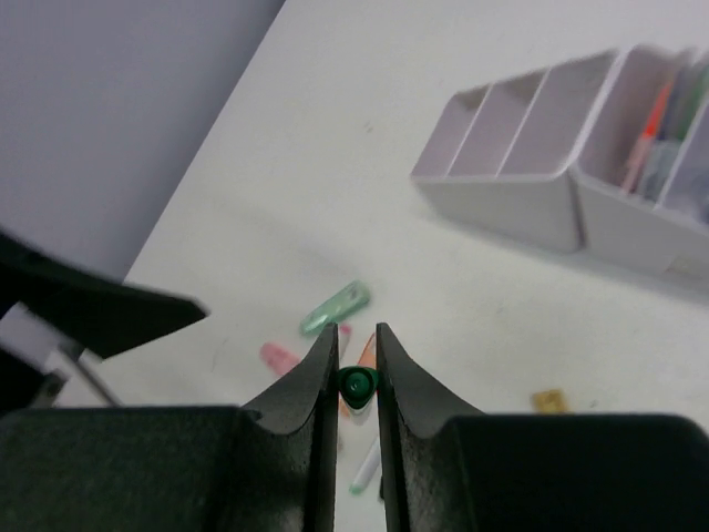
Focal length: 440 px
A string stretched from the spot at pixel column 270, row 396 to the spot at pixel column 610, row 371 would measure 12.5 inches.
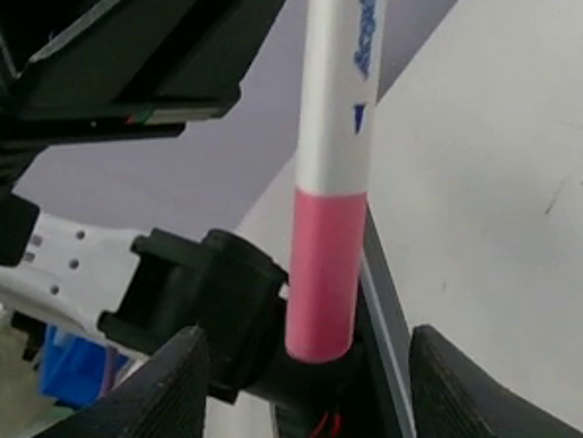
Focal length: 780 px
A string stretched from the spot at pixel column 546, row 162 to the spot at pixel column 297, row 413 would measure 8.7 inches.
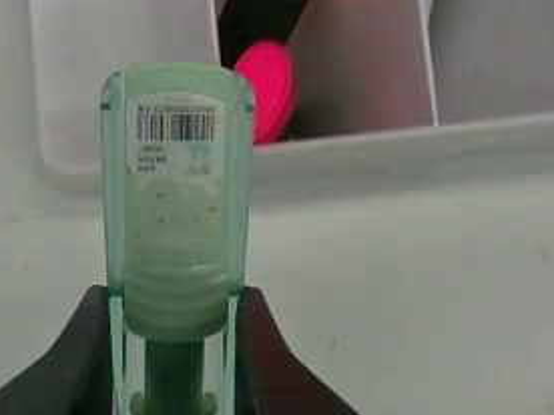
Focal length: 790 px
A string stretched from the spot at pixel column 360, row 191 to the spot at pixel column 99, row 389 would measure 8.9 inches.
